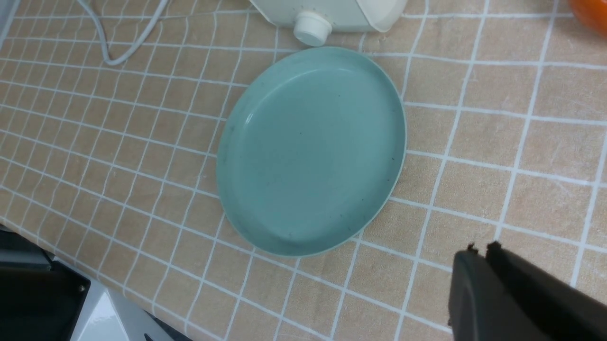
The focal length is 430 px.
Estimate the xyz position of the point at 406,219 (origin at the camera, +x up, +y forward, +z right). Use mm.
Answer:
(-32, 330, 72)

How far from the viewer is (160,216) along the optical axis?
1.529 ft

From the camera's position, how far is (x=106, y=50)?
58.9 centimetres

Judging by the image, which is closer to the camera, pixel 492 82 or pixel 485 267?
pixel 485 267

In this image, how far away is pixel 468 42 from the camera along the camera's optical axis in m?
0.340

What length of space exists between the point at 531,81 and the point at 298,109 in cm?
19.4

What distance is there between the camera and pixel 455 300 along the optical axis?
9.8 centimetres

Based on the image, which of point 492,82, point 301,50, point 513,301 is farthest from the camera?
point 301,50

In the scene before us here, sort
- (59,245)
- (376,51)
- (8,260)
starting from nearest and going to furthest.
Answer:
(376,51) < (8,260) < (59,245)

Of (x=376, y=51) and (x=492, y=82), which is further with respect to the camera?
(x=376, y=51)

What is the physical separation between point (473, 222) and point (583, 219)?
6.6 cm

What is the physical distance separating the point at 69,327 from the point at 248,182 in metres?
0.290

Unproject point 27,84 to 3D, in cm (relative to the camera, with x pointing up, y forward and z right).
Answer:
(15.0, 68.9, -45.5)

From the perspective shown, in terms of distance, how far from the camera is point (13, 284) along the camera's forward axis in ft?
1.488

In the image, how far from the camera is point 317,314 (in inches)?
13.67

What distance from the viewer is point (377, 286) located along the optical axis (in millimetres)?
328

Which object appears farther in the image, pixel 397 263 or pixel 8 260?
pixel 8 260

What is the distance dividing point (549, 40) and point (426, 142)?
0.111 m

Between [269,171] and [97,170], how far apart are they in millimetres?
265

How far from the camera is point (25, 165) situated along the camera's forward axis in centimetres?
63.0

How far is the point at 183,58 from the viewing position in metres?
0.510

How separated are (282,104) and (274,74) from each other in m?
0.030

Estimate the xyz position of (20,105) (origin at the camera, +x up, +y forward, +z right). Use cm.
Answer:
(11.5, 68.2, -46.2)
